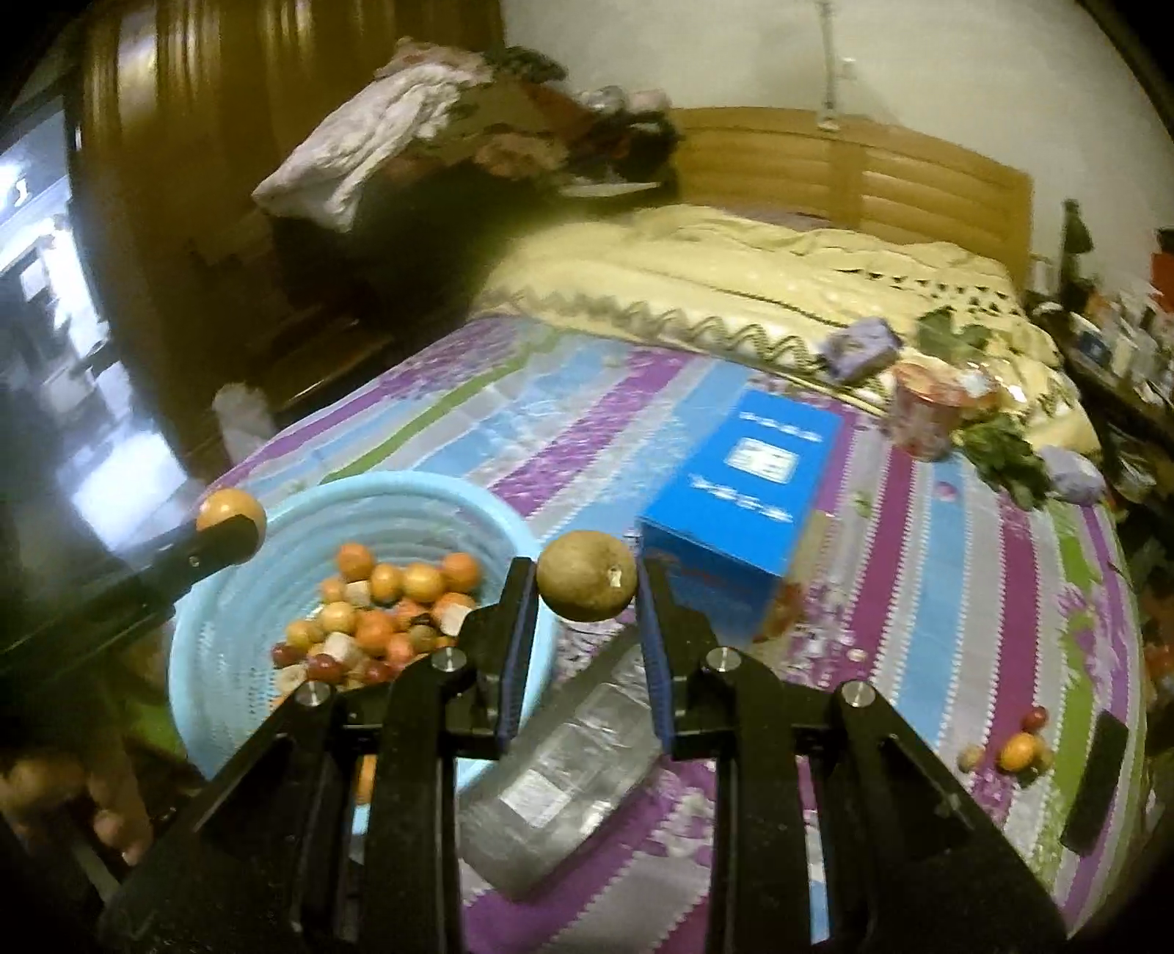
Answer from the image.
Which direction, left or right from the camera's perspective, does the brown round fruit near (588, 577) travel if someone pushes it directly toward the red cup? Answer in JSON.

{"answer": "right"}

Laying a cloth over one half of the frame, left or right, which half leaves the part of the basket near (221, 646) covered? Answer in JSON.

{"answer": "left"}

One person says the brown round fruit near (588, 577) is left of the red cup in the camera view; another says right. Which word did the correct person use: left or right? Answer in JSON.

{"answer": "left"}

